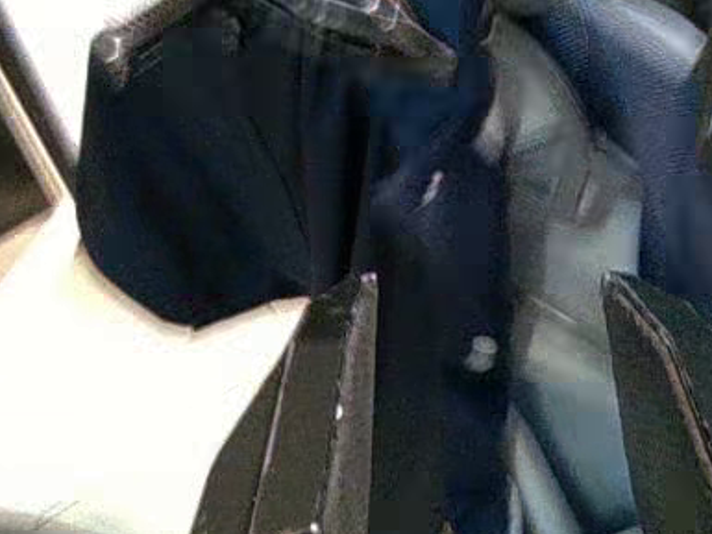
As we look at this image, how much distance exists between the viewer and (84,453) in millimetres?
1071

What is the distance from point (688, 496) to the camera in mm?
75

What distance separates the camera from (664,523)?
0.267 feet

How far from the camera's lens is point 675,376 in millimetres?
81

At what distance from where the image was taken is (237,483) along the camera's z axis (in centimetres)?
7.6

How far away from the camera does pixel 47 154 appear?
3.722 feet

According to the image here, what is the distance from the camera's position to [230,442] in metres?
0.08
